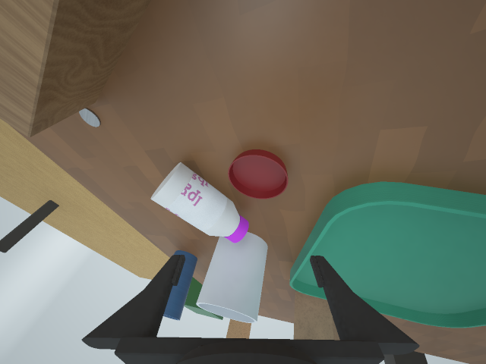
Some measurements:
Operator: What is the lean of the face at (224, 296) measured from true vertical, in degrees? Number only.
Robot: 0
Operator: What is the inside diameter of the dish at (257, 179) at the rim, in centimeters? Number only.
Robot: 5.2
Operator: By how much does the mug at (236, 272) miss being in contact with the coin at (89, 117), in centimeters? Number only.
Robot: 19.2
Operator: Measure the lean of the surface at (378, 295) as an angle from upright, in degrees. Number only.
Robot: 90
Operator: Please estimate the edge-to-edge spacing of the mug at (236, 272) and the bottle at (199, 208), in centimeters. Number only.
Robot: 2.9
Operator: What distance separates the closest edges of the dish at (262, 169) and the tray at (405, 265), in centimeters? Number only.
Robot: 4.7
